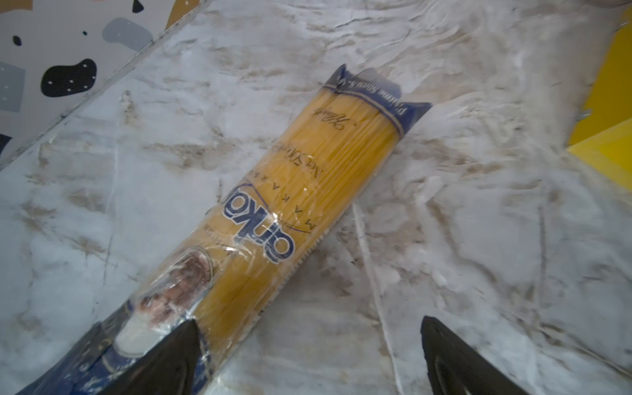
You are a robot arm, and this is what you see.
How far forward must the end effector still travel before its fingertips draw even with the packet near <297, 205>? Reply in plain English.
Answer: That'd be 5.6 centimeters.
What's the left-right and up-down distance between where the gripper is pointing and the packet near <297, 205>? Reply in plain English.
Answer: The offset is 0.7 centimeters left and 3.0 centimeters up.
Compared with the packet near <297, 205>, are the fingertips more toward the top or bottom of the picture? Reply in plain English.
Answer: The fingertips are closer to the bottom edge than the packet near <297, 205>.
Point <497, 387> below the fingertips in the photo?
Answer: Yes.
